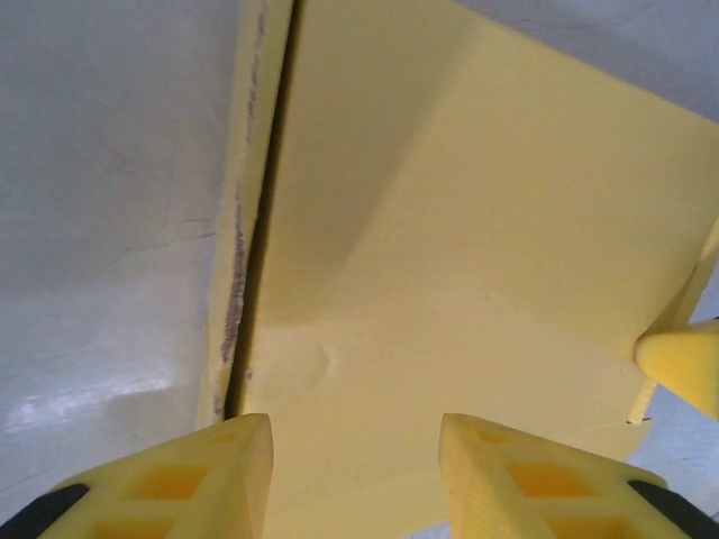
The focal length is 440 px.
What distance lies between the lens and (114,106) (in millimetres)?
100

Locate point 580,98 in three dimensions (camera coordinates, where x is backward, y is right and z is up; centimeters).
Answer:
(-14.5, 7.5, 5.7)

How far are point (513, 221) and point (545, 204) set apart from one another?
0.045 ft

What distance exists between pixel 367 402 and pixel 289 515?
1.82 inches

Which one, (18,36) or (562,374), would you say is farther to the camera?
(562,374)

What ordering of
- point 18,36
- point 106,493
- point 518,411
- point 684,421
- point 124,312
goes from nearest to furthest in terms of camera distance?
point 106,493 < point 18,36 < point 124,312 < point 518,411 < point 684,421

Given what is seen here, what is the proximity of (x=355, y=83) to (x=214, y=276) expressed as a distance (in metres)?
0.065

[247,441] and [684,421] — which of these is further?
[684,421]

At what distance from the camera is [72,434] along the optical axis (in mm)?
121

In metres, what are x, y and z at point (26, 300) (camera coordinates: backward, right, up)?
(-0.105, -0.079, -0.007)

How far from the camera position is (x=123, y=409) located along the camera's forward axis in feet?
0.411

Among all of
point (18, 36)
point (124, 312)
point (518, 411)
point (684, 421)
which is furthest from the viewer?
point (684, 421)

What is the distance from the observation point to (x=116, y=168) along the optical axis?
10.5 cm

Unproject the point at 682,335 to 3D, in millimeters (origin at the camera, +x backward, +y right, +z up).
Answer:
(-175, 132, -26)

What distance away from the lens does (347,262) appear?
127mm

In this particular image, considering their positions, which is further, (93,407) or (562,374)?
(562,374)

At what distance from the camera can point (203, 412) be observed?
138 millimetres

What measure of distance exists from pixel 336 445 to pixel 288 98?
10.8 cm

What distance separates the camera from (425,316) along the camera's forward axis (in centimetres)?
14.5

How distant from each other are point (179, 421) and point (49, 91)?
95 mm

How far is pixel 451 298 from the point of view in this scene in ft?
0.482

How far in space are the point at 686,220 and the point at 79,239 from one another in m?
0.216

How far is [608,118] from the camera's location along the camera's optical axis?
0.496ft
